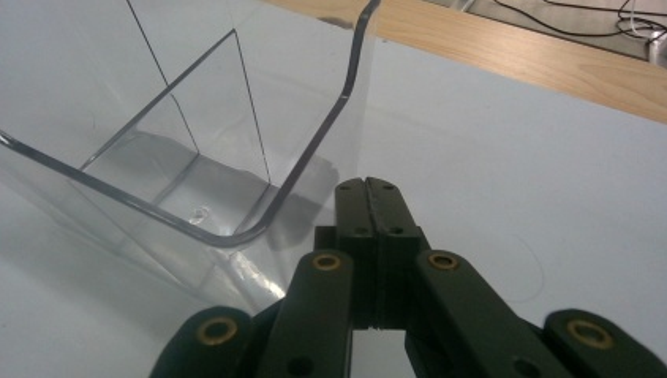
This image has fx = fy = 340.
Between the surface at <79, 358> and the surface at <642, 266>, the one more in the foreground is the surface at <79, 358>.
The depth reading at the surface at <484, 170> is 174 millimetres.
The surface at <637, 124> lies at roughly 193 millimetres from the camera.
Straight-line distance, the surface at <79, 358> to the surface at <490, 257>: 165 millimetres.
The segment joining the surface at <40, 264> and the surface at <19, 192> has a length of 44 millimetres.
